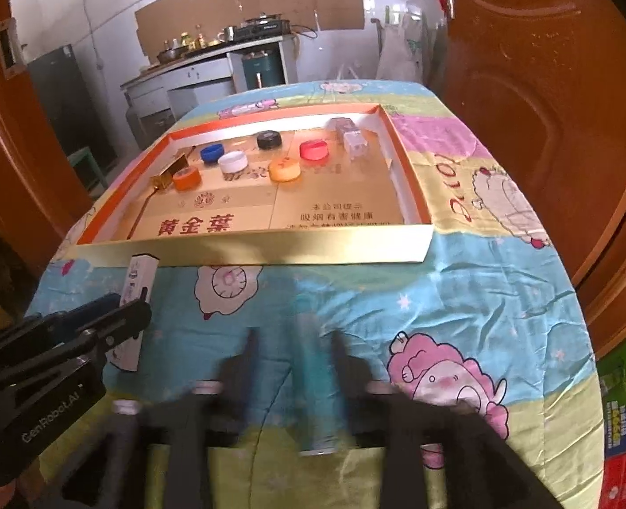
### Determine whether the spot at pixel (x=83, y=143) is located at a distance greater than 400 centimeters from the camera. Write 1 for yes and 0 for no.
0

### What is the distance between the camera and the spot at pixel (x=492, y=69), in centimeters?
48.9 centimeters

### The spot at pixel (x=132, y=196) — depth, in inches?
10.5 inches

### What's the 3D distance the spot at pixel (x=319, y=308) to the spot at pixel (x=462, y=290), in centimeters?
9.3 centimeters

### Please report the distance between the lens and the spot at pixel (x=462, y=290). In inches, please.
6.1 inches

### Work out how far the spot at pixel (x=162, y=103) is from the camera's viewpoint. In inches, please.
58.6 inches

